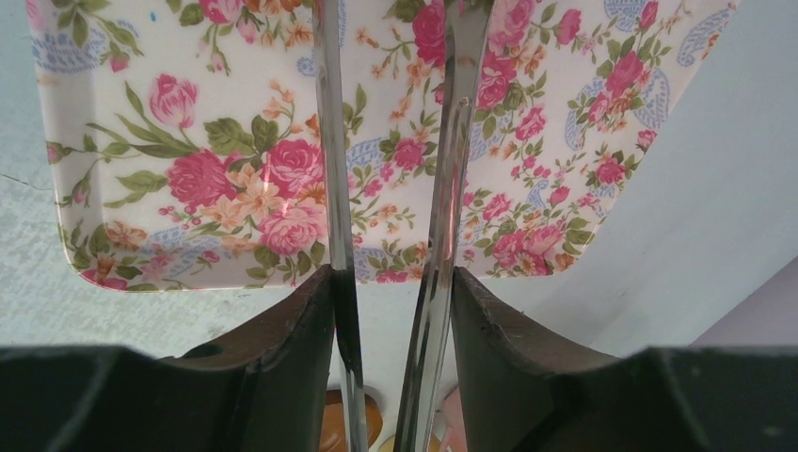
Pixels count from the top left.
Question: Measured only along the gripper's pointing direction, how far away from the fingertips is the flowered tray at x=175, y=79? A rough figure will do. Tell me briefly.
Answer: Around 5 cm to go.

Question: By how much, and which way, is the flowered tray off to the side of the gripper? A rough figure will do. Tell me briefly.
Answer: Maybe 8 cm to the left.

